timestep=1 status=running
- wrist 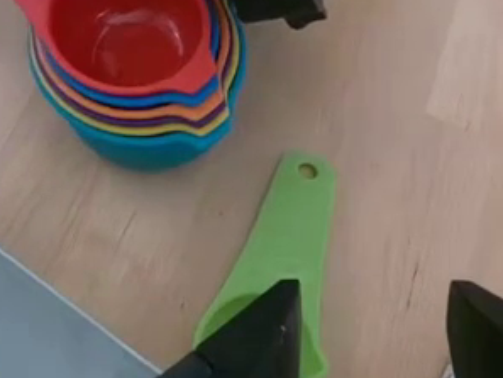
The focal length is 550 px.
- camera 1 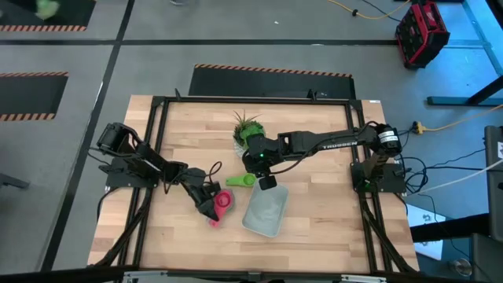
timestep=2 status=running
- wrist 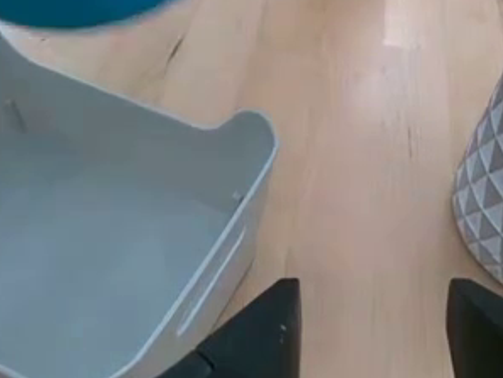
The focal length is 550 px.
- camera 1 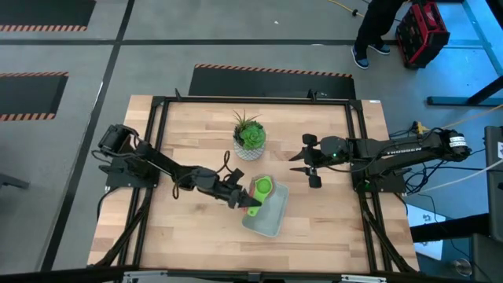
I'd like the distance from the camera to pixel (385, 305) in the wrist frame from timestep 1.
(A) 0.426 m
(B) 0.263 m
(B)
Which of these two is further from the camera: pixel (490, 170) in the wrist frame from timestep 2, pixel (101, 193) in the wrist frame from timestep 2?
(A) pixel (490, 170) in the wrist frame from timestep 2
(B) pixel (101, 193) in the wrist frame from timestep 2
(B)
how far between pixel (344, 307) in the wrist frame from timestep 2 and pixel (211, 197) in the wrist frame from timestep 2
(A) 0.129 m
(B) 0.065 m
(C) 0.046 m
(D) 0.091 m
(D)
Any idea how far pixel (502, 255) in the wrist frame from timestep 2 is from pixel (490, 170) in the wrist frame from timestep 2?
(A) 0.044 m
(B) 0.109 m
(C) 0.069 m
(A)
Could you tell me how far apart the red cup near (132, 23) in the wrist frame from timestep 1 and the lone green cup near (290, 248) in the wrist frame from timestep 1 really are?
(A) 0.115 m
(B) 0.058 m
(A)
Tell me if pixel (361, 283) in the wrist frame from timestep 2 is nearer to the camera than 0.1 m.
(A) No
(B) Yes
(A)
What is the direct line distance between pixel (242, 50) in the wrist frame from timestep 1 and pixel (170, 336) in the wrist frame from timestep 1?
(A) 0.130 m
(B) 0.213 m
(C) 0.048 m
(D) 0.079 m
(A)
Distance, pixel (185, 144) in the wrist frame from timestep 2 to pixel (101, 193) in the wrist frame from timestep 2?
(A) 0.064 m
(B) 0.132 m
(A)
